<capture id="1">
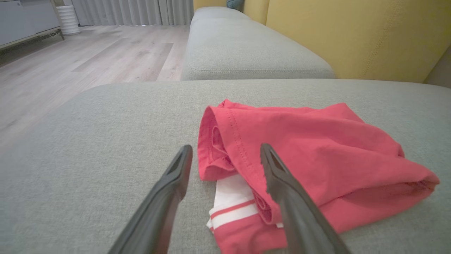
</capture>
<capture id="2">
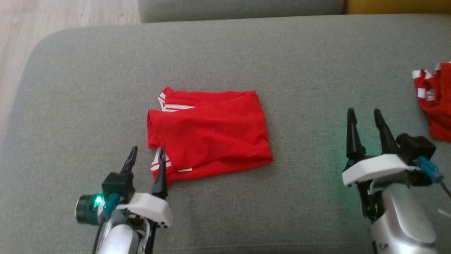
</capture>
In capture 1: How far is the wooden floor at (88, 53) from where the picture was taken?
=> 1711mm.
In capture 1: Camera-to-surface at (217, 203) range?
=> 152mm.
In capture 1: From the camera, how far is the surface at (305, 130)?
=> 165mm.
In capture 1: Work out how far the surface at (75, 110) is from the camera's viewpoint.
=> 292mm.
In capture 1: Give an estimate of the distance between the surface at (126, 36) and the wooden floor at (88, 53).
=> 792mm.
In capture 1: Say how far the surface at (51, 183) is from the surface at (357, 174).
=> 304mm.
